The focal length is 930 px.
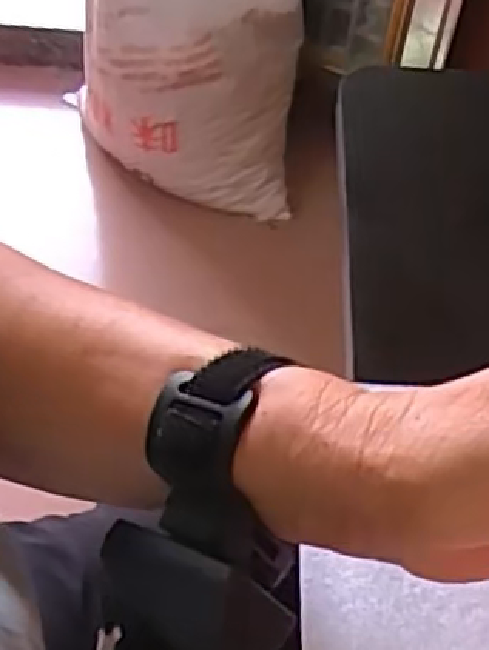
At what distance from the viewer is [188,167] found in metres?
1.46

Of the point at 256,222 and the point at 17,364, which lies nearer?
the point at 17,364

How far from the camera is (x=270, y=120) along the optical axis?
4.623ft

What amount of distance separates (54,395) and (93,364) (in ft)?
0.07

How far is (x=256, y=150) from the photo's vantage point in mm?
1439

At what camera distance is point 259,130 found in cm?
140.5

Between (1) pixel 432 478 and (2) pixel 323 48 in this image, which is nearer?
(1) pixel 432 478

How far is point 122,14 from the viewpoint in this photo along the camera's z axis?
1225 millimetres

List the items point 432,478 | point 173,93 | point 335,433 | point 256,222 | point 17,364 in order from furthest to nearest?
1. point 256,222
2. point 173,93
3. point 17,364
4. point 335,433
5. point 432,478

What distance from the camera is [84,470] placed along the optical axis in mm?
349

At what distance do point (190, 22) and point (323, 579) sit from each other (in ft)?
3.47

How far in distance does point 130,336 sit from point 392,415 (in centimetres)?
10.9

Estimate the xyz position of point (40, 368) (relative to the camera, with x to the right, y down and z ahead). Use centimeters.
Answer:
(-7.4, 1.6, 33.7)

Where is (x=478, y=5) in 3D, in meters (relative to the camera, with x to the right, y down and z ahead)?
(0.409, -0.560, 1.627)

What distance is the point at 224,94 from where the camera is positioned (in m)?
1.34

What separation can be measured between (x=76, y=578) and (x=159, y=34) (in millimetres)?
907

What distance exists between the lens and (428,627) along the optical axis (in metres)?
0.34

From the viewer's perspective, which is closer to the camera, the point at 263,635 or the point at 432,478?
the point at 432,478

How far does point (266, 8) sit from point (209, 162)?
0.803ft

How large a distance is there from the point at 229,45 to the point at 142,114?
16.0 cm

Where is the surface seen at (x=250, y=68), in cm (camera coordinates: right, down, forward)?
(0.8, -37.1, 133.7)

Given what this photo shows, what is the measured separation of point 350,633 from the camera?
33.3cm

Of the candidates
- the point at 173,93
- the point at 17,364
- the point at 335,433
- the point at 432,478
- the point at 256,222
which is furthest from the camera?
the point at 256,222
